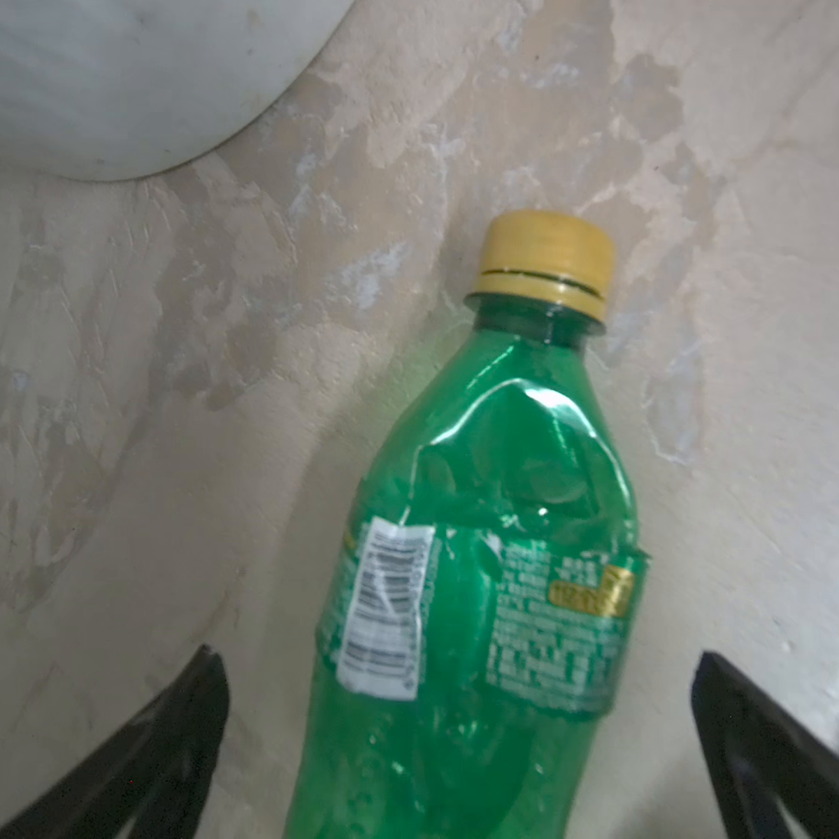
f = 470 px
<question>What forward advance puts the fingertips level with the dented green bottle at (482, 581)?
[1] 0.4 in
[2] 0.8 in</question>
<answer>1</answer>
